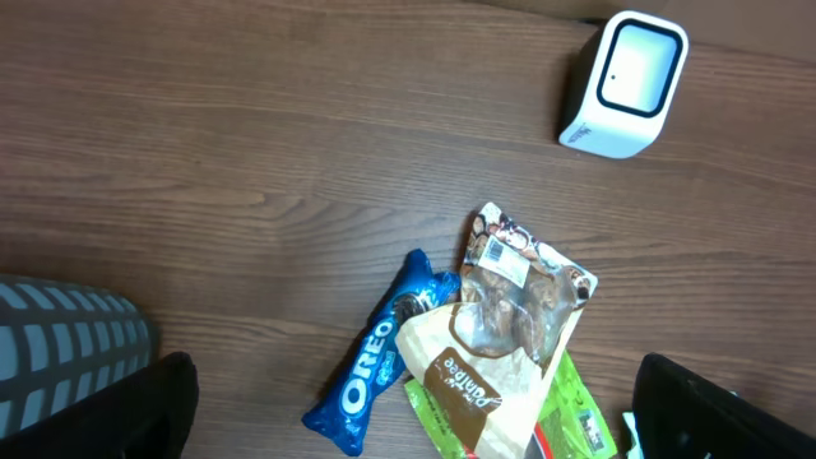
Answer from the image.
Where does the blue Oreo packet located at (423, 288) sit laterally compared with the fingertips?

Estimate: 0.013 m right.

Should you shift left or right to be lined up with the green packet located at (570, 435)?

Hmm, right.

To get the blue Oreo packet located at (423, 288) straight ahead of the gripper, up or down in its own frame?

In the gripper's frame, pointing straight at the blue Oreo packet located at (423, 288) requires the gripper to move down.

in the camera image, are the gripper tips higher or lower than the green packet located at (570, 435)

In the camera image, the gripper tips appear higher than the green packet located at (570, 435).

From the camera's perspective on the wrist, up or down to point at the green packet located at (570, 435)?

It has to go down to point at the green packet located at (570, 435).

